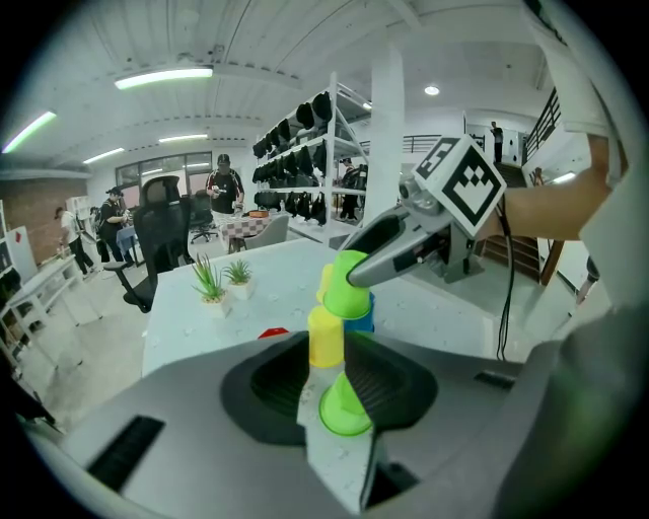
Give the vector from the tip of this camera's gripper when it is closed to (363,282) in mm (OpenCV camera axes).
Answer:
(35, -26, 58)

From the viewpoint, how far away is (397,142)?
109.0 cm

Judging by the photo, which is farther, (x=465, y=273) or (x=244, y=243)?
(x=244, y=243)

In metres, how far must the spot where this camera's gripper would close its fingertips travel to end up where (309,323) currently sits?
0.10

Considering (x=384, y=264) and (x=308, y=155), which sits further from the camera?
(x=308, y=155)

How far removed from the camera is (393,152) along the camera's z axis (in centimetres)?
112.8

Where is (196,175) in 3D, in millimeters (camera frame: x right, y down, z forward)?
(-4162, -2659, 3684)

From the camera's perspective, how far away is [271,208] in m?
2.02

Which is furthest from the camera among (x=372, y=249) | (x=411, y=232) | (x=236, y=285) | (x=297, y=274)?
(x=297, y=274)

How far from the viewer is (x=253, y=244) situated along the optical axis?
1210 millimetres

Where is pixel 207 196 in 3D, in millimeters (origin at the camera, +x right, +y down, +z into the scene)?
(-2791, -1471, 2935)

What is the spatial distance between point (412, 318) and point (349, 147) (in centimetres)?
147.0

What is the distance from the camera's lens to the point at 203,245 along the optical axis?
108.78 inches

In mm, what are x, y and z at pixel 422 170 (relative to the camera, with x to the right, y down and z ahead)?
(102, -93, 133)

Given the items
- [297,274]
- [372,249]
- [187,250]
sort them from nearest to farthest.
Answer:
[372,249] < [297,274] < [187,250]

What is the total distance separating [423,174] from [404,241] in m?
0.07

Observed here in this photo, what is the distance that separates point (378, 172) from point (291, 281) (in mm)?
1308

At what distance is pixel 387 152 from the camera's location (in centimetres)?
113.4

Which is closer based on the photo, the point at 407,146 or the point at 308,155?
the point at 308,155

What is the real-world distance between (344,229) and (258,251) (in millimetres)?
1182

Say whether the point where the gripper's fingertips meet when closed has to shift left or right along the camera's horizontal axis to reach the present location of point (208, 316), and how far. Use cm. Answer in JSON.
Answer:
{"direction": "left", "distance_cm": 25.8}

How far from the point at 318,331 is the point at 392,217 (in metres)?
0.18

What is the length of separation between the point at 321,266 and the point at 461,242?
16.36 inches

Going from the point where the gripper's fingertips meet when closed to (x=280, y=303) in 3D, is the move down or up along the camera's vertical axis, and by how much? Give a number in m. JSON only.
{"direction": "down", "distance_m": 0.050}

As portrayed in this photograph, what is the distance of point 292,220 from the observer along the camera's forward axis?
1.77 meters

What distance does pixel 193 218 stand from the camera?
289.2 centimetres

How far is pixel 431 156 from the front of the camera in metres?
0.13
